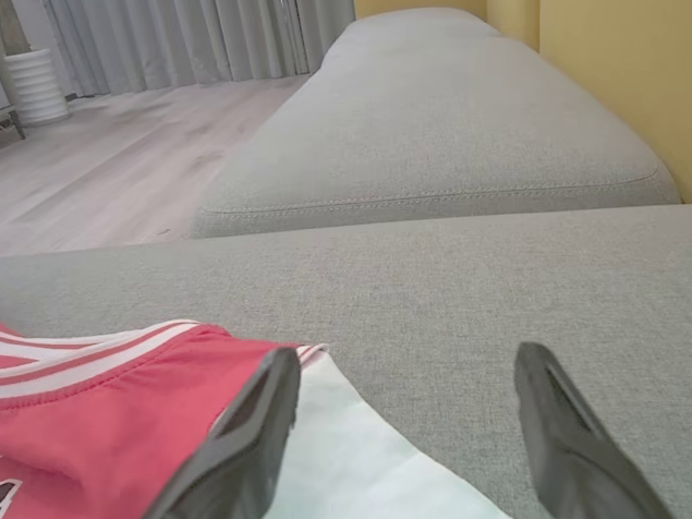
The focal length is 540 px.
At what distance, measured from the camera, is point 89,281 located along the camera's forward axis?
1.240ft

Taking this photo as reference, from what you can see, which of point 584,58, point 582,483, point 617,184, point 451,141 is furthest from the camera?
point 584,58

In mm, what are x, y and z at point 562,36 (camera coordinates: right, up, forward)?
(464, 476, 1162)

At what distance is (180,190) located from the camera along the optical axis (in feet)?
5.909

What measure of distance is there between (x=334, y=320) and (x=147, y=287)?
14.1 centimetres

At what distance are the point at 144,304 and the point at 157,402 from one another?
115mm

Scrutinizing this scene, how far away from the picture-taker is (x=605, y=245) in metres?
0.328

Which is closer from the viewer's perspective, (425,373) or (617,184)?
(425,373)

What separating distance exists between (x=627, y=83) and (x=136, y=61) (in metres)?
3.617

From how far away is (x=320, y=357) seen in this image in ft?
0.811

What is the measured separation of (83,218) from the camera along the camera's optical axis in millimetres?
1689

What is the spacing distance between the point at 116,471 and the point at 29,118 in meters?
3.451

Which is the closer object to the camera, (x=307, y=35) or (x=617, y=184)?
(x=617, y=184)

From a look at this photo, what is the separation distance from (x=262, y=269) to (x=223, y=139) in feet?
6.900

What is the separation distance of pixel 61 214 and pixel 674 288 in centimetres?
181.9

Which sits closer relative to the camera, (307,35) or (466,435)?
(466,435)

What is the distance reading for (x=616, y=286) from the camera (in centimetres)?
27.8

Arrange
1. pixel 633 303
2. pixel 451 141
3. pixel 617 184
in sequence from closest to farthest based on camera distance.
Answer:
pixel 633 303
pixel 617 184
pixel 451 141

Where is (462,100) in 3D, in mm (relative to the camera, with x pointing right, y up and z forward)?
(165, 222, 773)

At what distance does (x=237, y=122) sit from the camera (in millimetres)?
2589

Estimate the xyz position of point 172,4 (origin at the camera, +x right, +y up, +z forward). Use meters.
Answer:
(-1.052, 1.551, 3.583)

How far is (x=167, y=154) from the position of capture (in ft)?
7.306

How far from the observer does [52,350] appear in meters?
0.261
